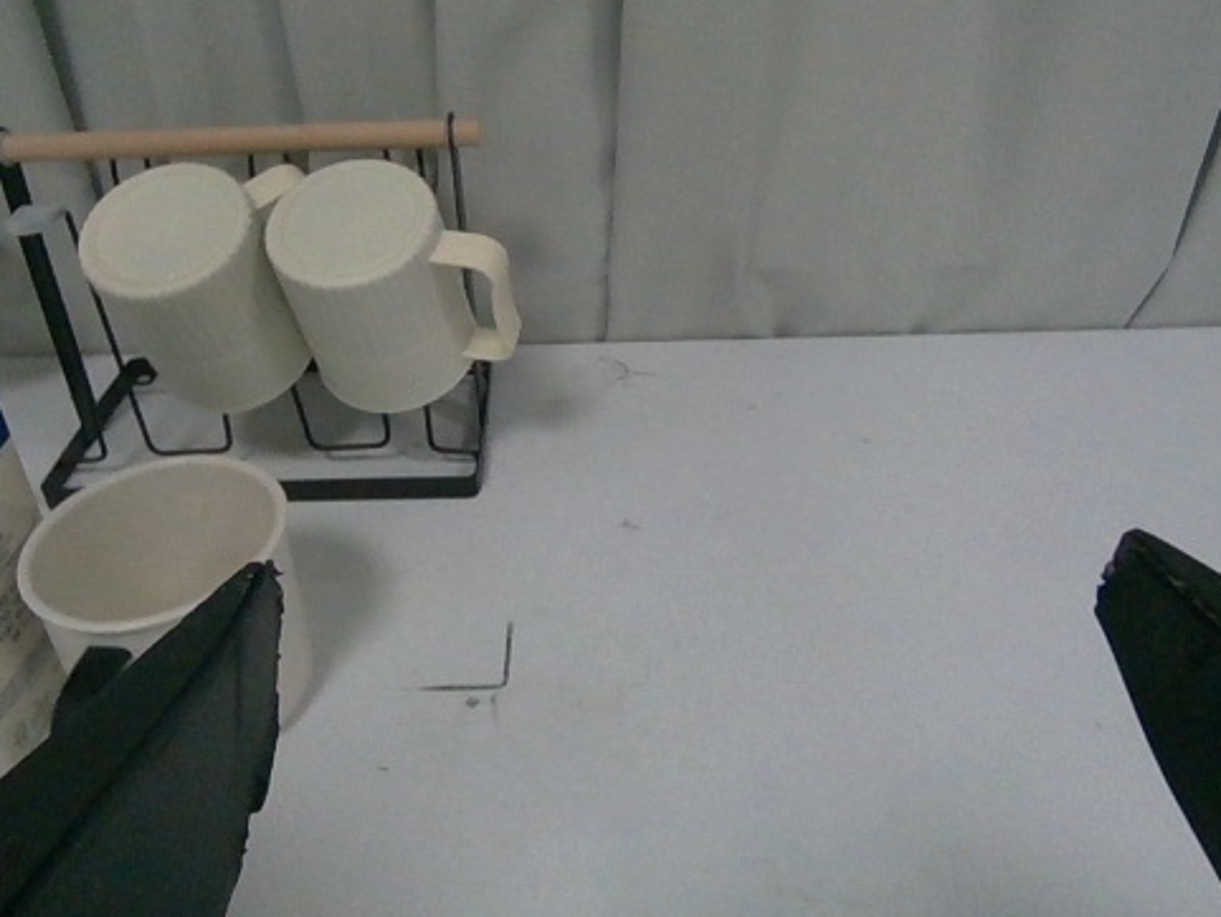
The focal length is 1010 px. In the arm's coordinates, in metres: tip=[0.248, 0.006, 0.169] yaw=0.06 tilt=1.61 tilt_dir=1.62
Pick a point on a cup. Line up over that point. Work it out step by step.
Cup: pixel (368, 259)
Going straight down, the gripper lands: below the image
Offset right in the image ≈ -0.094 m
Offset up in the image ≈ 0.307 m
Image right, in the arm's axes = (cos(yaw), sin(yaw)) = (cos(0.06), sin(0.06)) = (0.998, 0.060)
Image up, in the arm's axes = (-sin(yaw), cos(yaw)) = (-0.060, 0.998)
Move = offset right × image right + offset up × image up = -0.094 × (0.998, 0.060) + 0.307 × (-0.060, 0.998) = (-0.112, 0.301) m
New position = tip + move = (0.248, 0.006) + (-0.112, 0.301) = (0.136, 0.307) m
Distance to move = √((-0.112)² + 0.301²) = 0.321 m
Lined up before the move (within 0.02 m)? 0.321 ≥ 0.02, so no
